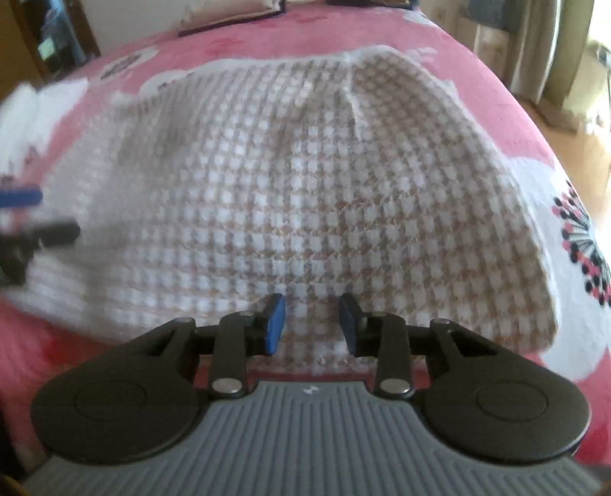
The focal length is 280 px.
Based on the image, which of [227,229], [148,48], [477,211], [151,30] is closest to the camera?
[477,211]

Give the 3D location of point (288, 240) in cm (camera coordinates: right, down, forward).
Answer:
(-1.1, 0.0, 14.3)

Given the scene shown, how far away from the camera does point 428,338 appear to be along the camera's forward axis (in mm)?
81

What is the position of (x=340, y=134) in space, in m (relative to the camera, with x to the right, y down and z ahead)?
(0.019, -0.065, 0.166)

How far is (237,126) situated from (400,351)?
0.171m

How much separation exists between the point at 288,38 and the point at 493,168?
446 millimetres

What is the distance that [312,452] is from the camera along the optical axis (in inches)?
1.52

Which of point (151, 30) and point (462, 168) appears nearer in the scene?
point (462, 168)

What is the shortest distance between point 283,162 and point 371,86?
0.296 feet

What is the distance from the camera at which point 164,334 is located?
0.075 metres

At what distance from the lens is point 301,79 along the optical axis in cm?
19.8

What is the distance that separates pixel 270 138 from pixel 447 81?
243mm

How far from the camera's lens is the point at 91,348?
0.141 meters

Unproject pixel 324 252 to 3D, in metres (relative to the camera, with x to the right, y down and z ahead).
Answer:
(0.007, 0.006, 0.138)

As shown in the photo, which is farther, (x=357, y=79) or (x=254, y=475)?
(x=357, y=79)

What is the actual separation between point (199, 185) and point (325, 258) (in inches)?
3.49

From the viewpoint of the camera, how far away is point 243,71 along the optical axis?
0.667 feet

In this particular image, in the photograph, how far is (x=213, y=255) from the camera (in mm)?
149

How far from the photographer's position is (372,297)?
12.6 cm

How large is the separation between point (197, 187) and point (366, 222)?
0.330 feet

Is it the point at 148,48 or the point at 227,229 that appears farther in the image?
the point at 148,48

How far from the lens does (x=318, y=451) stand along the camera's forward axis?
39mm

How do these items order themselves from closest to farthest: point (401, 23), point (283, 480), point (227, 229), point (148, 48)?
point (283, 480)
point (227, 229)
point (401, 23)
point (148, 48)
